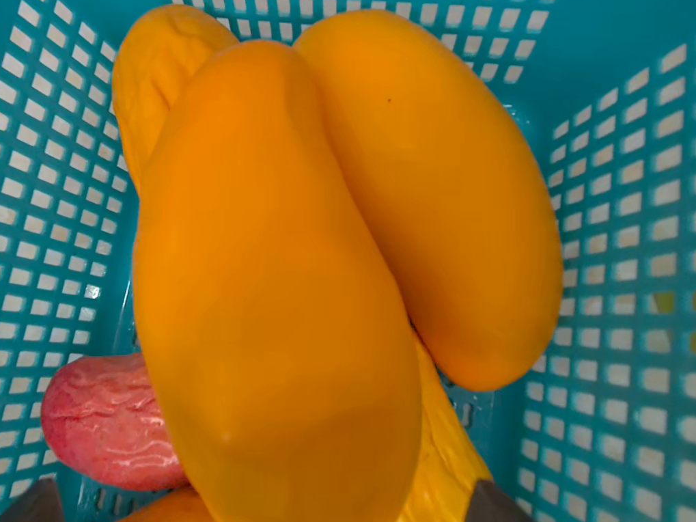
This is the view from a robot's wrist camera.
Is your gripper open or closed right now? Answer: It looks open.
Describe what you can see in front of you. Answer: I'm looking down into a teal plastic basket with a grid of square holes in its sides. Inside are several smooth yellow-orange fruits that look like mangoes, along with some wrinkled yellow ones and a reddish-pink one. Dark, blurry tips that are probably my gripper show at the bottom corners.
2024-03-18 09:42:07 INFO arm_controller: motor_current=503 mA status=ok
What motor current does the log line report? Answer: 503 mA
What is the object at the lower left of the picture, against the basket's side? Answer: A wrinkled, reddish-pink fruit.
Looking at this photo, what's the depth of the mangoes at pixel (269, 298), in centimeters? Answer in JSON. Answer: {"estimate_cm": 11.3}
Can you estimate how far the point at (119, 74) is from the mangoes at pixel (269, 298), in centimeters? Answer in JSON. Answer: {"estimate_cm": 12.5}
